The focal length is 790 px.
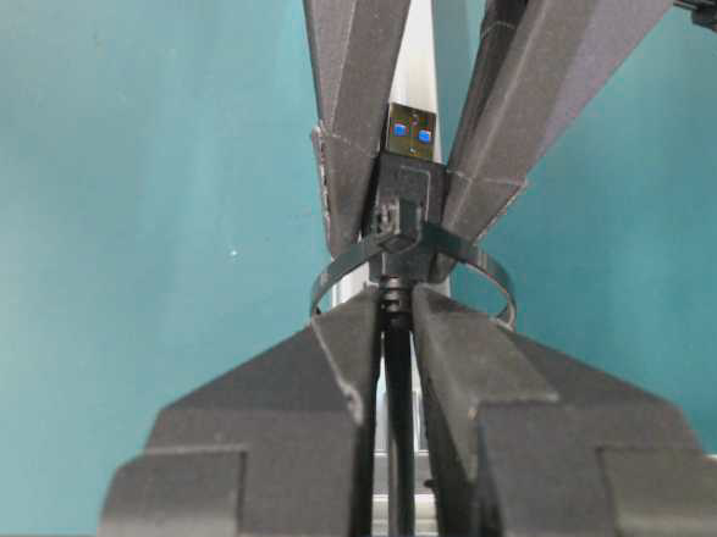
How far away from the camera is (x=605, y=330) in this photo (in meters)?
0.24

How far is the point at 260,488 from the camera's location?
2.83 inches

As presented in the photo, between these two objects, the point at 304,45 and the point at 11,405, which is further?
the point at 304,45

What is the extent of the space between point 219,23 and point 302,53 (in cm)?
3.1

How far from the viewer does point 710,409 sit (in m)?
0.24

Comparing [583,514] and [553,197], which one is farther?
[553,197]

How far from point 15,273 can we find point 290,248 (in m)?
0.08

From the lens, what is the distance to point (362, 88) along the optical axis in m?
0.12

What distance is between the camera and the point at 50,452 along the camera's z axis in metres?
0.21

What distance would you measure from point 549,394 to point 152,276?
0.551 feet

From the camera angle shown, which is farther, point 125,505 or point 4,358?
point 4,358

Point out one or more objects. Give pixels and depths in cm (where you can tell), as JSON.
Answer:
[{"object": "plug", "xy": [407, 151], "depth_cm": 14.0}, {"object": "thin wire", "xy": [400, 383]}]

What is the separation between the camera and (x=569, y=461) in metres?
0.07

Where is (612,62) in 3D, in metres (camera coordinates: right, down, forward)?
(0.038, -0.031, 0.118)

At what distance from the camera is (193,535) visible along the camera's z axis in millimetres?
67

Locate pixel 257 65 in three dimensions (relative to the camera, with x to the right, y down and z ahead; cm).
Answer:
(-3.5, -6.9, 27.2)

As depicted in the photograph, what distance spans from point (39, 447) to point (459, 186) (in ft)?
0.45

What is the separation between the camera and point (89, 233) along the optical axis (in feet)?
0.78
